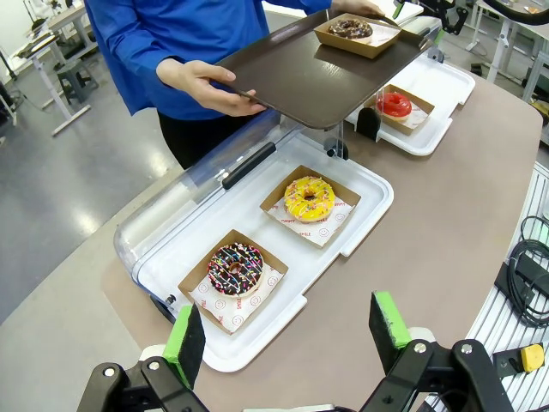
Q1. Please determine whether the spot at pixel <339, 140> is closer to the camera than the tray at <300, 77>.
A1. No.

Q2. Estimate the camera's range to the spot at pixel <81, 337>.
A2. 133.5 centimetres.

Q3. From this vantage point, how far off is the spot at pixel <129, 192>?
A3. 191.3 centimetres.

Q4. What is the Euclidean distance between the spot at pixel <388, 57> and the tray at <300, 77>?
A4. 17.7 centimetres.

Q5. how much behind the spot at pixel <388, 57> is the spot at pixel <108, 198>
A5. 140.5 centimetres.

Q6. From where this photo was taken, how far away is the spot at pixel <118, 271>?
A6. 56.1 centimetres.

